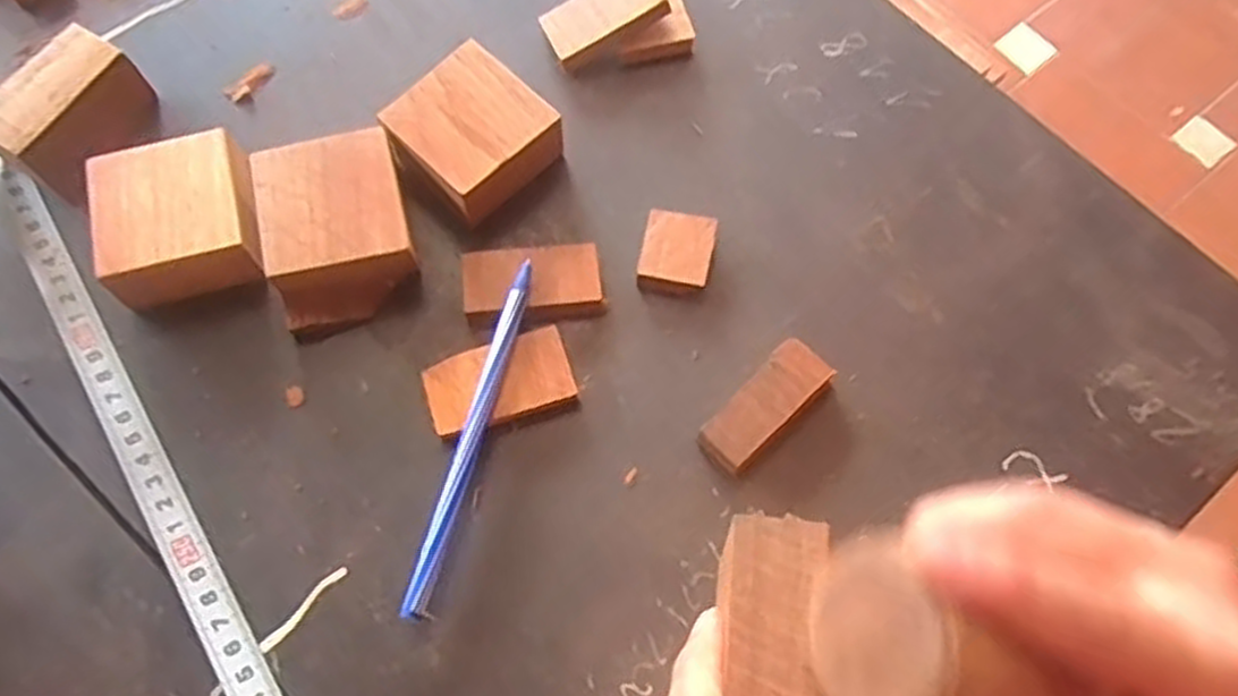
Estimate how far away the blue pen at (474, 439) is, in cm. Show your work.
Edge pixels: (528, 260), (411, 618)
Actual size parallel to the image plane ≈ 13.8 cm
Apparent size = √((528 - 411)² + (618 - 260)²) = 377 px
Focal length ≈ 890 px
Distance = focal length · actual size / apparent size = 890 · 13.8 / 377 = 32.6 cm
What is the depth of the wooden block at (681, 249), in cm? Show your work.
Edge pixels: (684, 212), (669, 288)
Actual size parallel to the image plane ≈ 3.1 cm
Apparent size = √((684 - 669)² + (288 - 212)²) = 77 px
Distance = focal length · actual size / apparent size = 890 · 3.1 / 77 = 35.8 cm
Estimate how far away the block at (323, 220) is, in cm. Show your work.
Edge pixels: (315, 138), (346, 287)
Actual size parallel to the image plane ≈ 6.1 cm
Apparent size = √((346 - 315)² + (287 - 138)²) = 152 px
Distance = focal length · actual size / apparent size = 890 · 6.1 / 152 = 35.7 cm
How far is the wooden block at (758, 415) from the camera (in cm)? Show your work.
Edge pixels: (816, 353), (710, 459)
Actual size parallel to the image plane ≈ 5.7 cm
Apparent size = √((816 - 710)² + (459 - 353)²) = 150 px
Distance = focal length · actual size / apparent size = 890 · 5.7 / 150 = 33.8 cm
